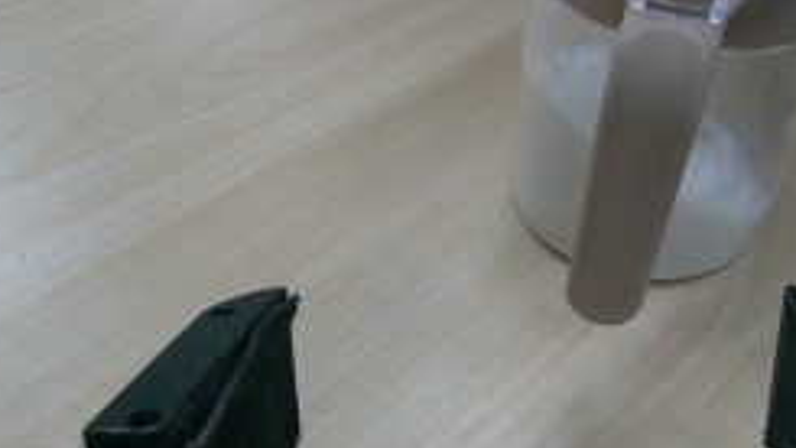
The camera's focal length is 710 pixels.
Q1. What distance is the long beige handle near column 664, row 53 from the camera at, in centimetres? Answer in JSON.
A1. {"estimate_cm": 12.2}

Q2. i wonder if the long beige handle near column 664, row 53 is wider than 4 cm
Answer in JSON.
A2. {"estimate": false}

